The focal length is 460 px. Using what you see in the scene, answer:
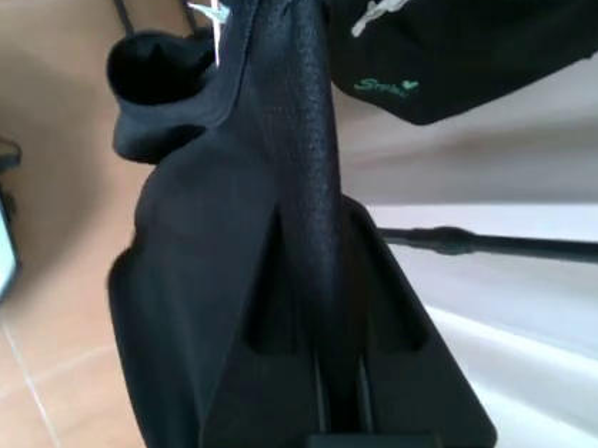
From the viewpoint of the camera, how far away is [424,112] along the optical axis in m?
0.705

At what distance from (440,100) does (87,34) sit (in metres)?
0.797

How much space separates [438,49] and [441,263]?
48.7 cm

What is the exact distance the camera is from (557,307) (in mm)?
669

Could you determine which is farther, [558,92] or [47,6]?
[47,6]

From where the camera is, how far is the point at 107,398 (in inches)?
43.66

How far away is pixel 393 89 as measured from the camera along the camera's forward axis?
2.209 feet

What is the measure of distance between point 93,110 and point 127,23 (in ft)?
0.731

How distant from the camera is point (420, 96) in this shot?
66.9 cm

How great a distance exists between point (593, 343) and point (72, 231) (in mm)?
1018

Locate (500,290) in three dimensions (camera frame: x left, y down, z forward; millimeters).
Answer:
(-332, 110, 765)

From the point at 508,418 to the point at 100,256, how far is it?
92.7 centimetres

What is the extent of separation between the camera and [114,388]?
1.112 metres

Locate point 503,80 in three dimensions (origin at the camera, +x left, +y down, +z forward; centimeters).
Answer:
(-24.4, -17.1, 55.5)

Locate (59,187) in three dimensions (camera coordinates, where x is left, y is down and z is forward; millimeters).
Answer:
(543, -82, 1010)

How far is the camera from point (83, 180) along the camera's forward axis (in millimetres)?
1036

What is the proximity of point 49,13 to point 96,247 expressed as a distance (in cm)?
52.3

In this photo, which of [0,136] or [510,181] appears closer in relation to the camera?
[510,181]

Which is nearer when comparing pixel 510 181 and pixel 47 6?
pixel 510 181

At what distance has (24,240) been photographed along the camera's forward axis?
981 mm

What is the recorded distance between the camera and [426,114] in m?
0.707
